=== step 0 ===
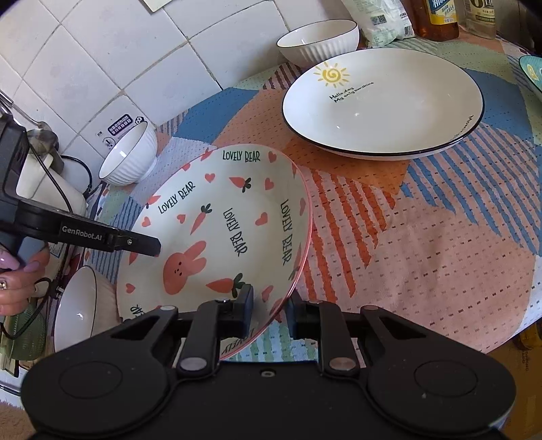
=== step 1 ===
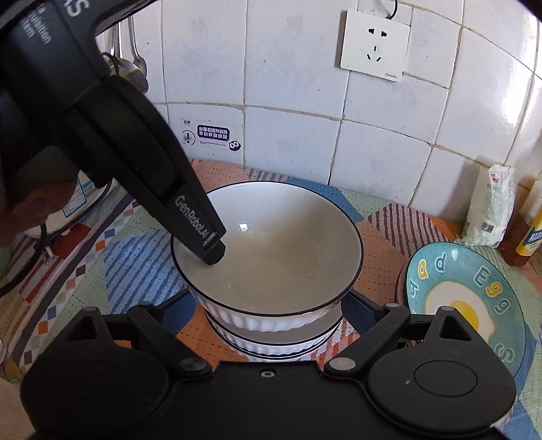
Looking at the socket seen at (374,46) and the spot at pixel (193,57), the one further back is the spot at pixel (193,57).
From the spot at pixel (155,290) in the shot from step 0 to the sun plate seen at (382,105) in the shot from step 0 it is 29.2 cm.
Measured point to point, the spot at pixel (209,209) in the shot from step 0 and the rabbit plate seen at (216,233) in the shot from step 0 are 3.4 cm apart.
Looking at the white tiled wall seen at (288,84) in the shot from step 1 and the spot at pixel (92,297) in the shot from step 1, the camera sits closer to the spot at pixel (92,297) in the shot from step 1.
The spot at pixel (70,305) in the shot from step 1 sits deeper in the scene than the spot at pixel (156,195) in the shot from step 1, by 16.2 cm.
